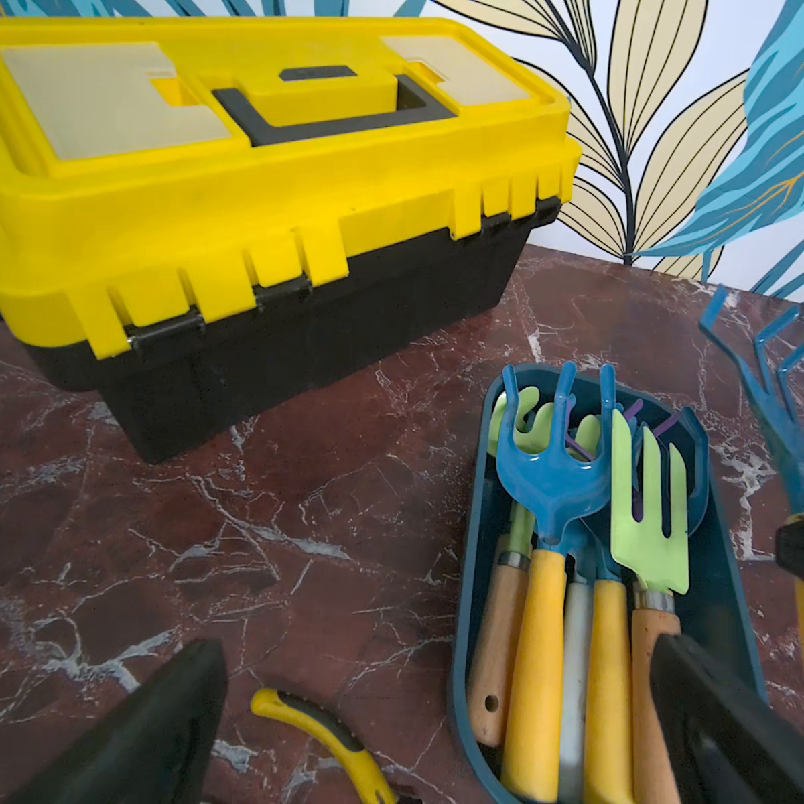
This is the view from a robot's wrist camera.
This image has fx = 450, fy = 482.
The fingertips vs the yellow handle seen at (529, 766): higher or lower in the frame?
In the frame, the fingertips appear higher than the yellow handle seen at (529, 766).

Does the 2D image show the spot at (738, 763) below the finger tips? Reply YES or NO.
YES.

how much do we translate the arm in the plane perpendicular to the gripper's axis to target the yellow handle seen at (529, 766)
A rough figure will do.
41 millimeters to the right and 140 millimeters down in the gripper's own frame.

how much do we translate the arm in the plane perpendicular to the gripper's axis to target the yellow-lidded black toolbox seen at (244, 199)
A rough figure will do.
86 millimeters to the left and 72 millimeters up in the gripper's own frame.

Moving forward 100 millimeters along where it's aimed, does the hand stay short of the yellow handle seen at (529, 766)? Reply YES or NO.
NO

